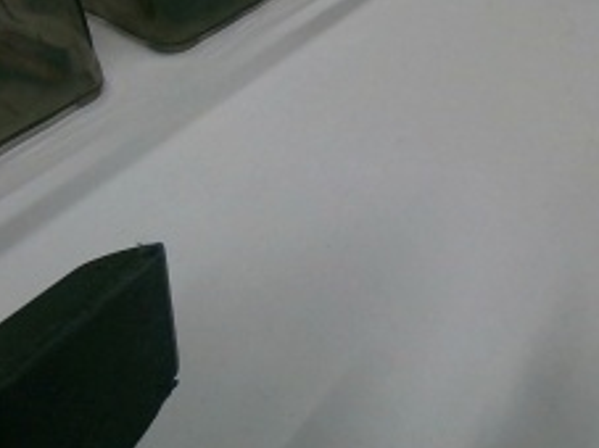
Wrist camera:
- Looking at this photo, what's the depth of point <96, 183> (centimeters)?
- 18.1cm
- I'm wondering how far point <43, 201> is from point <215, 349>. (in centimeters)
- 7.1cm
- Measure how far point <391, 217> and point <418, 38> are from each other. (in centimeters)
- 9.8cm
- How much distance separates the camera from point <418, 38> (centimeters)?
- 23.1cm
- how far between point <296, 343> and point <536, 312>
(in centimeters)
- 6.5cm
